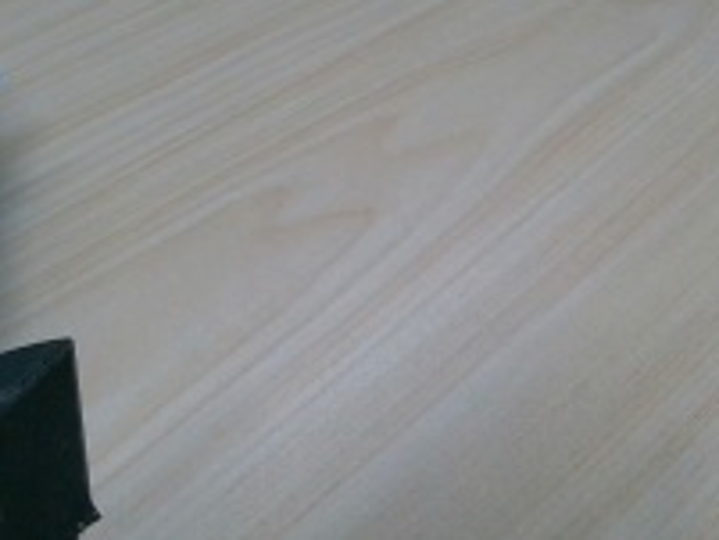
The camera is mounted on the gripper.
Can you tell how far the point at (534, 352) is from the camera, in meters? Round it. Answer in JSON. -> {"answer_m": 0.16}
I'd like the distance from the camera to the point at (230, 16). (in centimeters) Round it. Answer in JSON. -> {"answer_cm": 25}
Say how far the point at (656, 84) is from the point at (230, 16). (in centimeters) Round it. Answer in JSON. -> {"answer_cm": 13}
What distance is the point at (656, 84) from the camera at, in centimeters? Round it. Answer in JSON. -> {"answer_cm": 22}
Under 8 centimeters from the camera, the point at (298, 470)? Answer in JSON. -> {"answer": false}
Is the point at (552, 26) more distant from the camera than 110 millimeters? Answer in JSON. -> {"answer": true}
